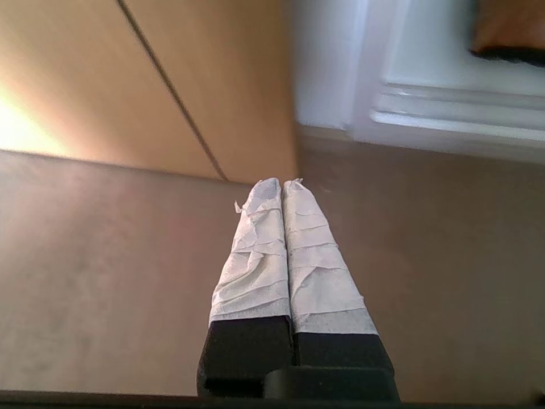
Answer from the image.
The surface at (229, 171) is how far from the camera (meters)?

around 0.709 meters

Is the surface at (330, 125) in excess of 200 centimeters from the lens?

no

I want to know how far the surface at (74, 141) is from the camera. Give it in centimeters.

around 70.2 centimeters

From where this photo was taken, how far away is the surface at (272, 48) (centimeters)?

around 36.7 centimeters

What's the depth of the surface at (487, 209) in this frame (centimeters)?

around 71.8 centimeters

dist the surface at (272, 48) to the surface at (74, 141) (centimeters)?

around 51.5 centimeters

